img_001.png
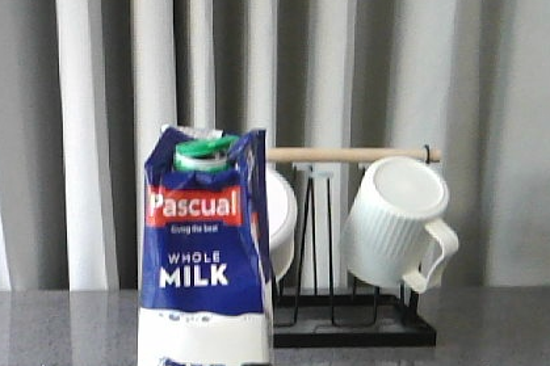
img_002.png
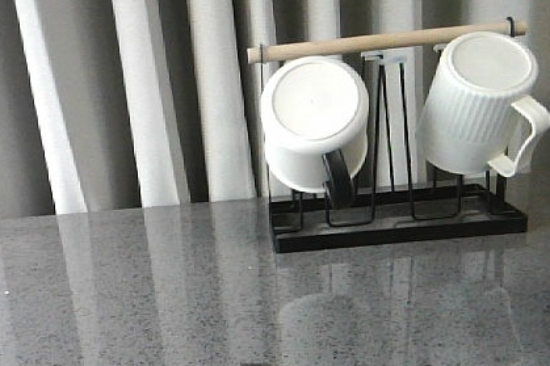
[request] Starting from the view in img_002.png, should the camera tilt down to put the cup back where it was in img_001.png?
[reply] no
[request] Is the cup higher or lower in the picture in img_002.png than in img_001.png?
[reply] higher
